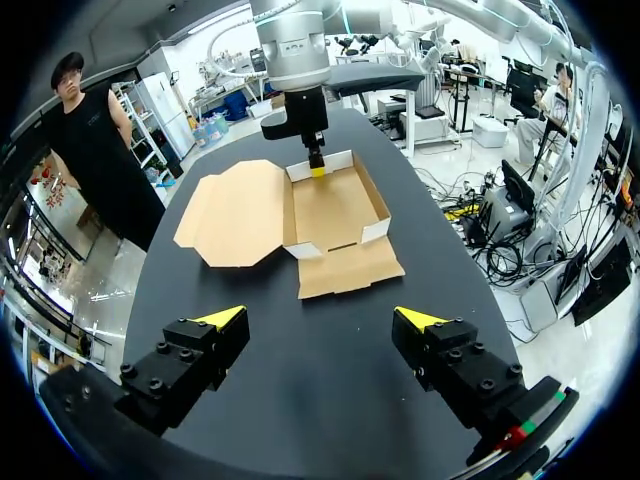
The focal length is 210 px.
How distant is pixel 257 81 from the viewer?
3260mm

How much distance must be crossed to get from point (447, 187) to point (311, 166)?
4.533 feet

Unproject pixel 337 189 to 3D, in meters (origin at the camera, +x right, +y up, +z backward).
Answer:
(0.029, 0.084, -0.385)

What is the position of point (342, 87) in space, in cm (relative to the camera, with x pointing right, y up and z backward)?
(12.7, 91.5, -107.7)

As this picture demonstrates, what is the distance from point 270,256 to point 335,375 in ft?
0.662

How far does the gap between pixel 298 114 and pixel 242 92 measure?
4458mm

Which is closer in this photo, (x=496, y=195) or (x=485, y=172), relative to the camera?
(x=496, y=195)

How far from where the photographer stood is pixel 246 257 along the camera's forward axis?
259 millimetres

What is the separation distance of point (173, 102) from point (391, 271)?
15.527ft

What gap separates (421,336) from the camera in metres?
0.076

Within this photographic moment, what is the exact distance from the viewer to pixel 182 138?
316.3 cm

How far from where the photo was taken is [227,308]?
282 mm

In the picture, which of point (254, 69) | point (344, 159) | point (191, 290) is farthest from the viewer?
point (254, 69)

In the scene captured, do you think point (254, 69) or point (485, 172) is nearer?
point (485, 172)

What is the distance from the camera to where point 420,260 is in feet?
0.865

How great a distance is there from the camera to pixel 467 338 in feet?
0.206

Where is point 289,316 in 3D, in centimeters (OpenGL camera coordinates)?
(-4.2, -10.6, -25.8)

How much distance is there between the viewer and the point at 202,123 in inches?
120.70

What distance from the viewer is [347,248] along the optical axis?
29.9cm

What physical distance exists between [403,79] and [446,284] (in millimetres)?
1438

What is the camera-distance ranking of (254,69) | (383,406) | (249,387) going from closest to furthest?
(383,406) < (249,387) < (254,69)

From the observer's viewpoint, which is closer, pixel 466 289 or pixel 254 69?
pixel 466 289

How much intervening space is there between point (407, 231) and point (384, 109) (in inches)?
82.13
